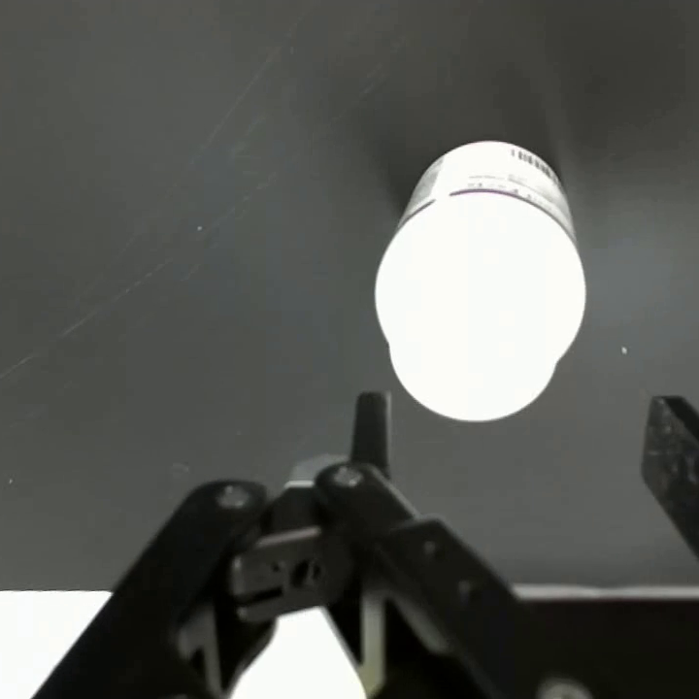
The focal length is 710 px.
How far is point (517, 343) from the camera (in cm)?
18.1
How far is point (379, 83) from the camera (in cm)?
23.6
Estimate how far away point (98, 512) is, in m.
0.355
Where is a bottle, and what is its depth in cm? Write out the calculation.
Location: (482, 277)
Opposite edges: (392, 239), (579, 327)
Size in the image = √((579 − 392)² + (327 − 239)²) = 207 px
True size ≈ 5.3 cm
Distance from the camera = focal length × true size ÷ size in the image = 710 × 5.3 ÷ 207 = 18.2 cm
